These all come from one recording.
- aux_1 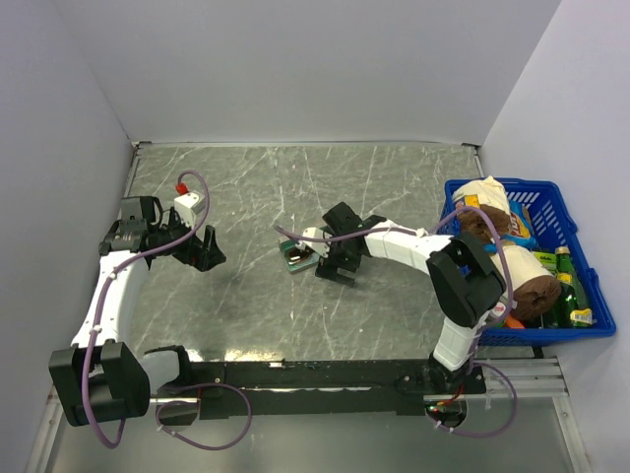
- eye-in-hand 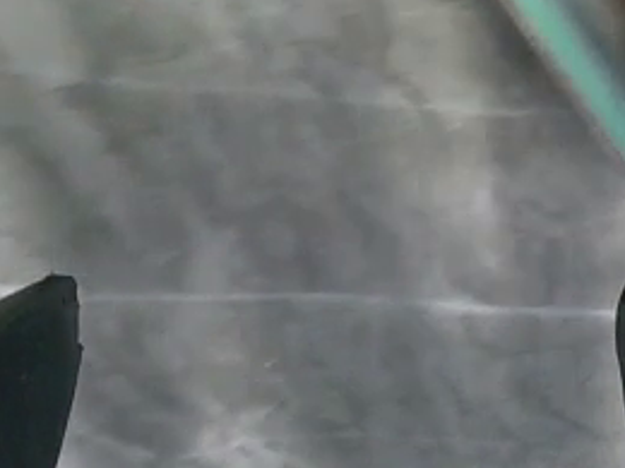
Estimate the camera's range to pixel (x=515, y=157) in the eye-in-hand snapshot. 6 inches
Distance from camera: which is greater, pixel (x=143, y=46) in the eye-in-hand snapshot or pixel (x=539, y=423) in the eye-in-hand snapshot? pixel (x=539, y=423) in the eye-in-hand snapshot
